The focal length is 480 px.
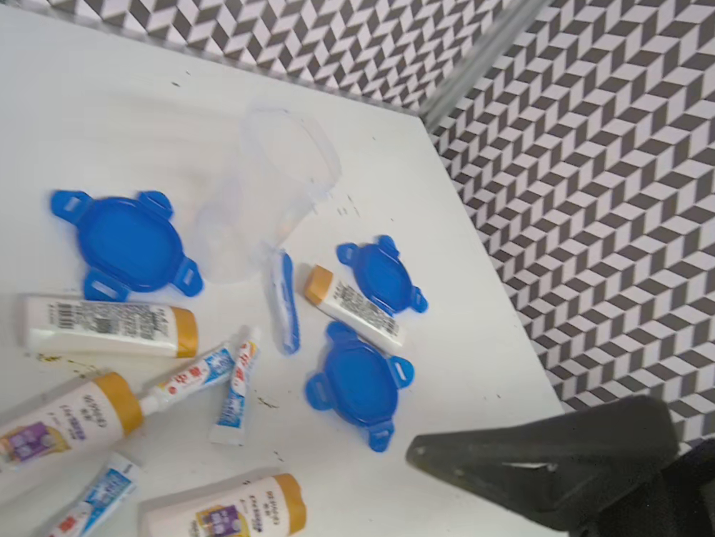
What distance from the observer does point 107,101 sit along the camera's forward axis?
46.0cm

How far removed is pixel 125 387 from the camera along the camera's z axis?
1.011ft

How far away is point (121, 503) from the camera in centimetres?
28.9

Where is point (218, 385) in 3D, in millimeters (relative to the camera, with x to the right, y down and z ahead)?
(-116, 94, 384)

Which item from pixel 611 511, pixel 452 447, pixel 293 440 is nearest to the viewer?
pixel 452 447

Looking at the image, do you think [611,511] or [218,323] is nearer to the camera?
[611,511]

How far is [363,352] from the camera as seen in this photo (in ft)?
1.64

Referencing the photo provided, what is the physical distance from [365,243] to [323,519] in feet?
1.07

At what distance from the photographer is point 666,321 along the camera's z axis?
0.68 m

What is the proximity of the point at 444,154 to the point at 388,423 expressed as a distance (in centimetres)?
57.3

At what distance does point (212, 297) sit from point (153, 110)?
21.1 centimetres

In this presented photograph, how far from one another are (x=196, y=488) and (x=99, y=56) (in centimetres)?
41.3

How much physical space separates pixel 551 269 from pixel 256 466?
1.901 feet

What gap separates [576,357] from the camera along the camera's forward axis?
29.87 inches

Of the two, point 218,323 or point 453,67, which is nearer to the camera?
point 218,323

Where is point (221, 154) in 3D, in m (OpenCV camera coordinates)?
(-0.150, -0.115, 0.530)

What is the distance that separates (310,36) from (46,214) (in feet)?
1.46

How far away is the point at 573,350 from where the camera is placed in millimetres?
761

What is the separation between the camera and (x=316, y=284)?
1.607 feet

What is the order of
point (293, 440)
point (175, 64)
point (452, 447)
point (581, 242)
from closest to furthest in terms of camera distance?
point (452, 447) → point (293, 440) → point (175, 64) → point (581, 242)

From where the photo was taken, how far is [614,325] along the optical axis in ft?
2.38

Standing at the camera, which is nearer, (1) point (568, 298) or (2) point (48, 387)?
(2) point (48, 387)

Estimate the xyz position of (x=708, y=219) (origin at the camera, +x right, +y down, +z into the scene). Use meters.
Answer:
(0.415, -0.051, 0.661)
